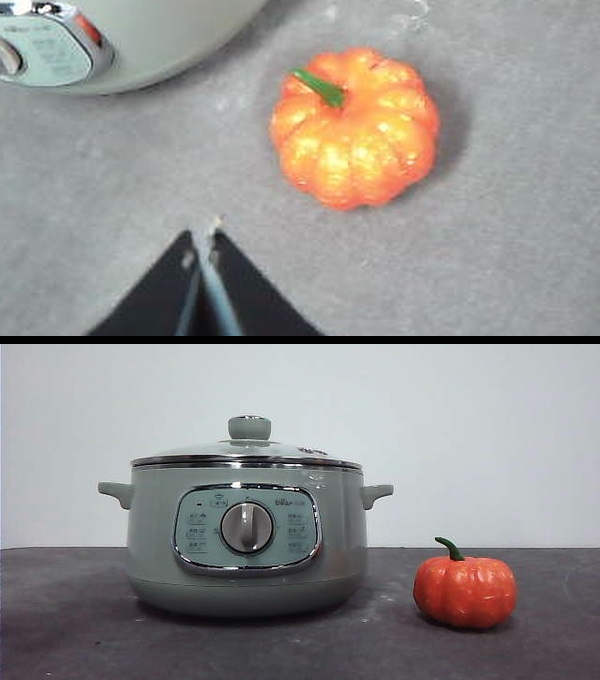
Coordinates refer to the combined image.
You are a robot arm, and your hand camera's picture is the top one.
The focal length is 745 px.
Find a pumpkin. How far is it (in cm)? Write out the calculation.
Location: (355, 131)
Opposite edges: (280, 165), (427, 91)
Size in the image = √((427 - 280)² + (165 - 91)²) = 165 px
True size ≈ 8.1 cm
Distance = focal length · true size / size in the image = 745 · 8.1 / 165 = 36.6 cm
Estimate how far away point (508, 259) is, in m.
0.358
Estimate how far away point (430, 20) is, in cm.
43.1
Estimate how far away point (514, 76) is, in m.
0.400
